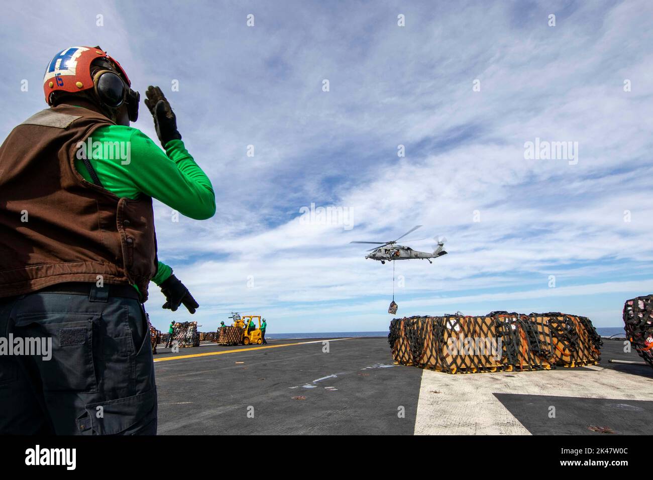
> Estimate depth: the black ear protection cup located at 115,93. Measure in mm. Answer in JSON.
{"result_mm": 1177}
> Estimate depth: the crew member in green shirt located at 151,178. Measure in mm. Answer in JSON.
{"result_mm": 1079}
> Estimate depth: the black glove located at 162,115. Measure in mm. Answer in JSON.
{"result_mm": 1248}
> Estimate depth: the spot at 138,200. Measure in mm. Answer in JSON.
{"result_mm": 1100}
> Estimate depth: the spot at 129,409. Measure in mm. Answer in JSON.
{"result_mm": 1011}
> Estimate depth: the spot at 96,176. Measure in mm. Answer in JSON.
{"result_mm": 1049}
